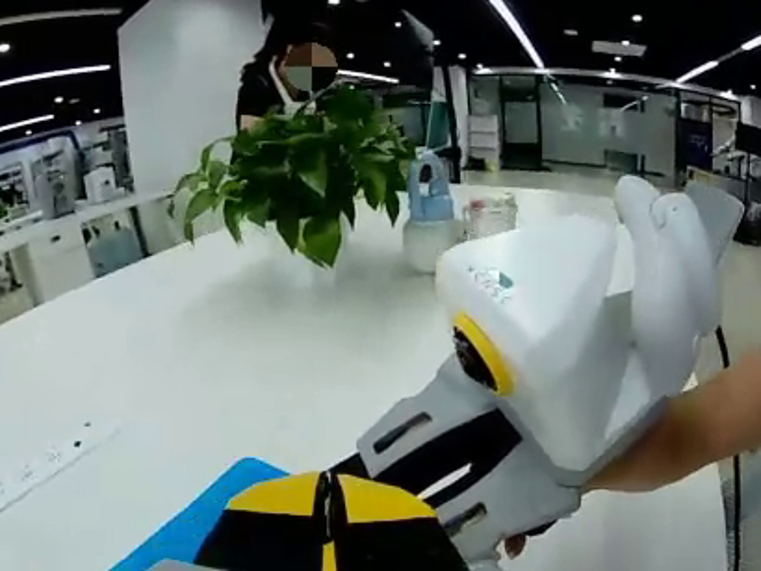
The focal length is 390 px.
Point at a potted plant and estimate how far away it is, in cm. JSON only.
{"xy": [297, 173], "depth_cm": 50.5}
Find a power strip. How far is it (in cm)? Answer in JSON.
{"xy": [38, 469], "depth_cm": 29.1}
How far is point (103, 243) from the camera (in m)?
3.239
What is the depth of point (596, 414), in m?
0.081
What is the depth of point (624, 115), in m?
4.243
